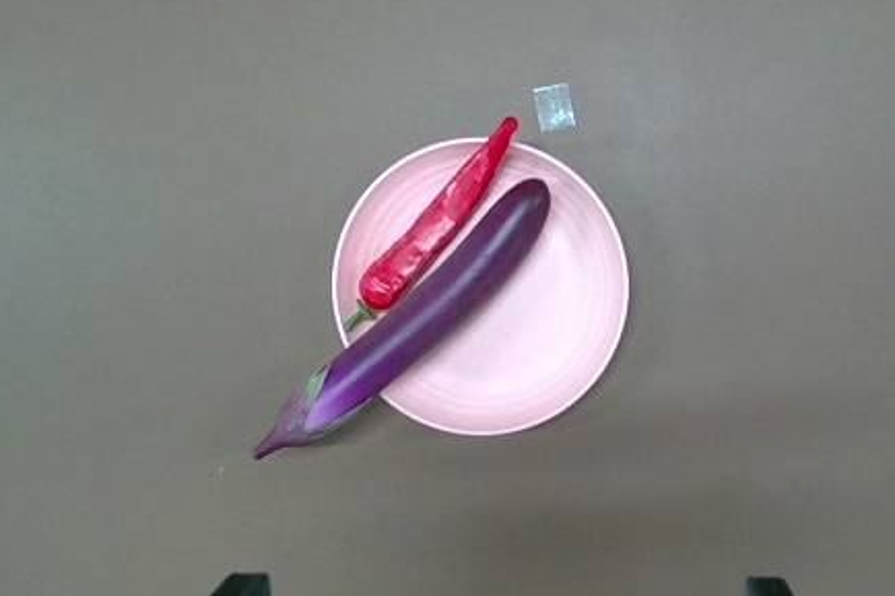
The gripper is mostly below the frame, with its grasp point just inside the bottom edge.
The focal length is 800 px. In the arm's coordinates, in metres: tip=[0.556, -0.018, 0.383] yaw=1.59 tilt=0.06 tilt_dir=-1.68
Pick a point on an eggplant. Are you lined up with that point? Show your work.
Eggplant: at (479, 267)
Where the gripper would land: (578, 338)
Offset right in the picture ≈ -0.060 m
Offset up in the picture ≈ 0.051 m
Picture right, in the arm's axes = (cos(yaw), sin(yaw)) = (cos(1.59), sin(1.59)) = (-0.019, 1.000)
Picture up, in the arm's axes = (-sin(yaw), cos(yaw)) = (-1.000, -0.019)
Move = offset right × picture right + offset up × picture up = -0.060 × (-0.019, 1.000) + 0.051 × (-1.000, -0.019) = (-0.050, -0.061) m
Goal = tip + move = (0.556, -0.018) + (-0.050, -0.061) = (0.506, -0.079) m
Distance to move = √((-0.050)² + (-0.061)²) = 0.079 m
Lined up (within 0.02 m)? 0.079 ≥ 0.02, so no
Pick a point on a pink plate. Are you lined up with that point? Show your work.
Pink plate: at (539, 345)
Where the gripper would land: (578, 338)
Offset right in the picture ≈ -0.027 m
Offset up in the picture ≈ -0.005 m
Picture right, in the arm's axes = (cos(yaw), sin(yaw)) = (cos(1.59), sin(1.59)) = (-0.019, 1.000)
Picture up, in the arm's axes = (-sin(yaw), cos(yaw)) = (-1.000, -0.019)
Move = offset right × picture right + offset up × picture up = -0.027 × (-0.019, 1.000) + (-0.005) × (-1.000, -0.019) = (0.006, -0.027) m
Goal = tip + move = (0.556, -0.018) + (0.006, -0.027) = (0.562, -0.045) m
Distance to move = √(0.006² + (-0.027)²) = 0.028 m
Lined up (within 0.02 m)? 0.028 ≥ 0.02, so no
